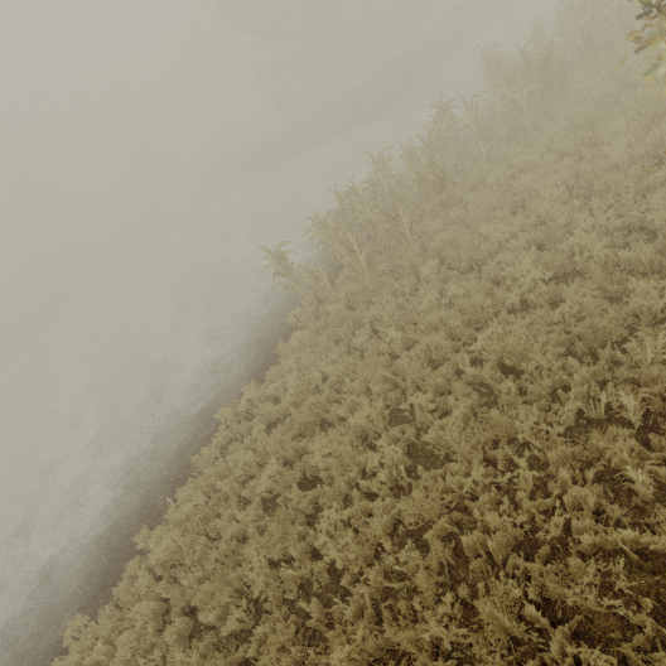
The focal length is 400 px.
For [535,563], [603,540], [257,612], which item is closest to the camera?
[603,540]

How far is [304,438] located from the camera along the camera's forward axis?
7975 mm

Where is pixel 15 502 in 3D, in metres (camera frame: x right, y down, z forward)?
(-10.75, 5.74, 13.34)

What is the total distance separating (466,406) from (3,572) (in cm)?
1285

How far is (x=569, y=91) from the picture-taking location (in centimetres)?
1136

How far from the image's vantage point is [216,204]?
32758mm

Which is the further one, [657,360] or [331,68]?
[331,68]

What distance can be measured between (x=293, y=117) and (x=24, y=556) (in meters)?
31.1

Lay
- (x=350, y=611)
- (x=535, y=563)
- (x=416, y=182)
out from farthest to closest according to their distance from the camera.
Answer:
(x=416, y=182)
(x=350, y=611)
(x=535, y=563)

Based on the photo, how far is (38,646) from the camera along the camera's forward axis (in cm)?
777

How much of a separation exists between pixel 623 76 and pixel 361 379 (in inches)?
423

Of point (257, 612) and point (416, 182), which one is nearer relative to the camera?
point (257, 612)

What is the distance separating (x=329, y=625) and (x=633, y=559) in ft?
11.9

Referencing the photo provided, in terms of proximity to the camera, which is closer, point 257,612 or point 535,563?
point 535,563

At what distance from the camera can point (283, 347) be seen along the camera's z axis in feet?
32.4

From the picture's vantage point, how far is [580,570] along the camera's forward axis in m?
4.24

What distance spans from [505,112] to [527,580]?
13134 millimetres

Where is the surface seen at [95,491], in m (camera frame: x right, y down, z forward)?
(-6.58, 4.37, 10.95)

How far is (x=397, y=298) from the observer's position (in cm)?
913

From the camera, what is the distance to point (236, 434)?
8.94 meters

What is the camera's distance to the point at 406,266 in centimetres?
965

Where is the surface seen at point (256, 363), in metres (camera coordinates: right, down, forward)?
(-2.12, 0.85, 11.07)
